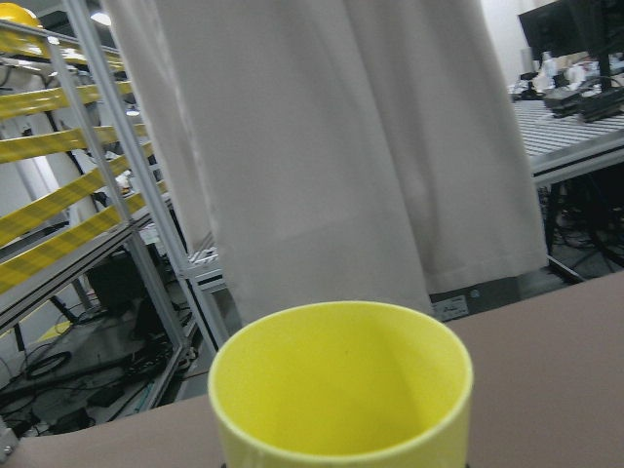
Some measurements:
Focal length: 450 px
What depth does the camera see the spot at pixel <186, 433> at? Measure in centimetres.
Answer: 40.6 cm
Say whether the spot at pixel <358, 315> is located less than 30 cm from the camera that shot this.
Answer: yep
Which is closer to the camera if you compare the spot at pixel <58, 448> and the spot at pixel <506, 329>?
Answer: the spot at pixel <506, 329>
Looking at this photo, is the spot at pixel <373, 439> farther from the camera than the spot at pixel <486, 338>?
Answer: nope
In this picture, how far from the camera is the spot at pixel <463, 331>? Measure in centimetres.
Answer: 39.5 cm
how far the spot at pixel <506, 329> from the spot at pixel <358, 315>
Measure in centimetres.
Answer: 26.1 cm
